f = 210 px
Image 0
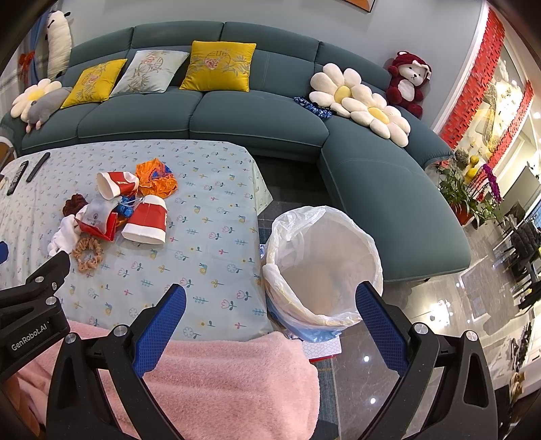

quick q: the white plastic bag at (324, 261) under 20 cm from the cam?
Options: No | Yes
No
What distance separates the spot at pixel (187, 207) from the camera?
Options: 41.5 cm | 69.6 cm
41.5 cm
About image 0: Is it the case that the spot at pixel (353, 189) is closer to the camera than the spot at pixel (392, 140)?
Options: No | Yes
Yes
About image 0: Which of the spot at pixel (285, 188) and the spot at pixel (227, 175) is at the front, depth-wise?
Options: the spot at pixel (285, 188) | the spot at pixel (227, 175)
the spot at pixel (227, 175)
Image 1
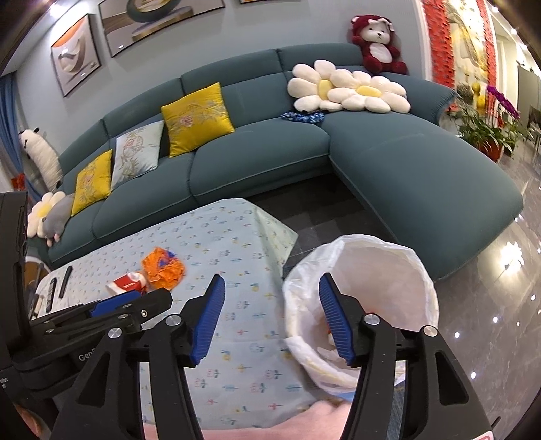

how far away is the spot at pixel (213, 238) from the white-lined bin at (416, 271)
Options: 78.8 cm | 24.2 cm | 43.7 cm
43.7 cm
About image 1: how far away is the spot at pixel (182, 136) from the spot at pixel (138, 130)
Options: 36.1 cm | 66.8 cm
36.1 cm
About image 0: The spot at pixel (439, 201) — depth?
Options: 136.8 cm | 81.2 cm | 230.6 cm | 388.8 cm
81.2 cm
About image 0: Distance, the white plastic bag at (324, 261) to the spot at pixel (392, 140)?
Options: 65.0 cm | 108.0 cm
108.0 cm
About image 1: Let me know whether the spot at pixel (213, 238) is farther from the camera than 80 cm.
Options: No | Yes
No
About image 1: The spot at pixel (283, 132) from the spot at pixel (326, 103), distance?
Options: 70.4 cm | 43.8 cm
43.8 cm
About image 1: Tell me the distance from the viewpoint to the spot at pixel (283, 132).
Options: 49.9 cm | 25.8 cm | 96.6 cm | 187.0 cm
96.6 cm
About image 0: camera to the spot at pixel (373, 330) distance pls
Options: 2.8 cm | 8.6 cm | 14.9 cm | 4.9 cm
8.6 cm
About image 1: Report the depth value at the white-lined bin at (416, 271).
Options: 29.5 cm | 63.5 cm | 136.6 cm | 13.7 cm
29.5 cm
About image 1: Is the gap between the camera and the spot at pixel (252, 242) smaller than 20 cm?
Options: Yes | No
No
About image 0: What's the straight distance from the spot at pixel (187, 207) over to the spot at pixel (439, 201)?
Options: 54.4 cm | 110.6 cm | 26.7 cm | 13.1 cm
110.6 cm
